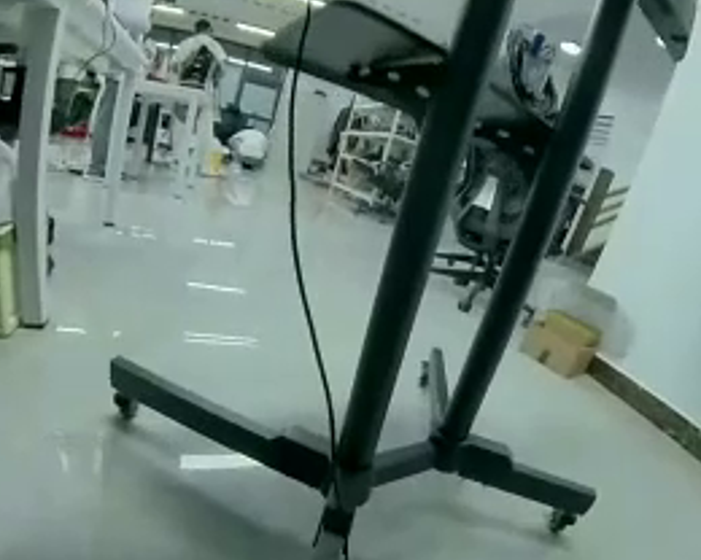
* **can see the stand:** Yes.
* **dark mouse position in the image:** Dark mouse not found.
